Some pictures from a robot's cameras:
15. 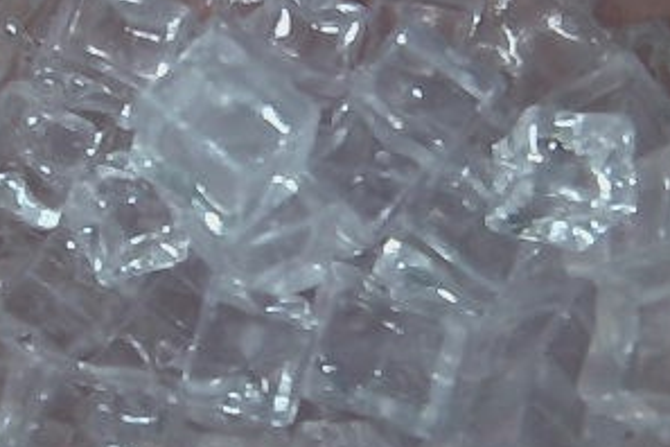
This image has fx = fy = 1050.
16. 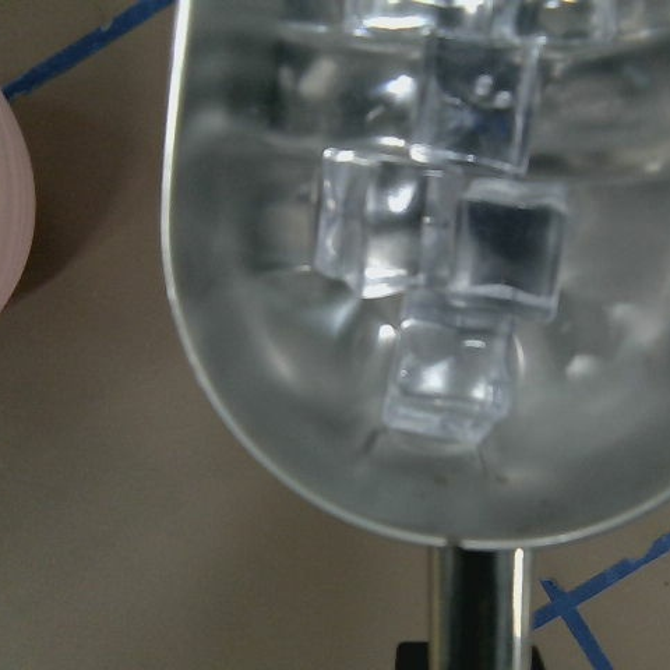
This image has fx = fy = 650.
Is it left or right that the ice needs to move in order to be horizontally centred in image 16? Left
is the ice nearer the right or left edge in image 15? Right
